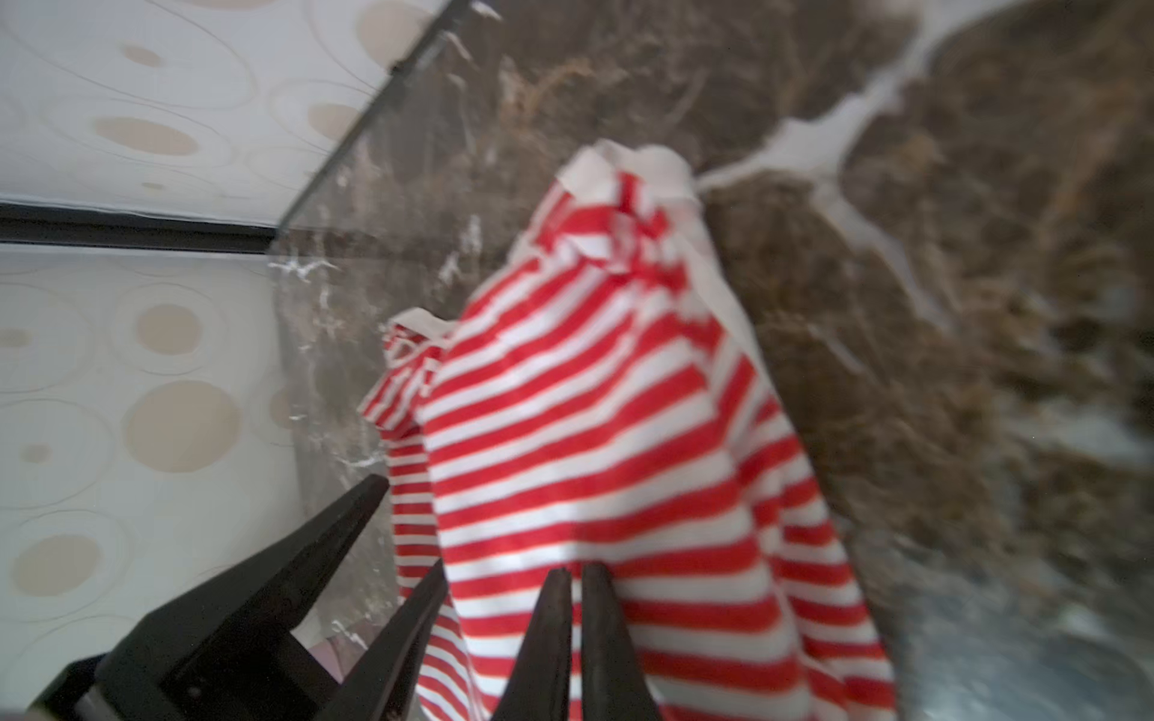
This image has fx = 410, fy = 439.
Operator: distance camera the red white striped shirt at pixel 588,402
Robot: About 9 cm.
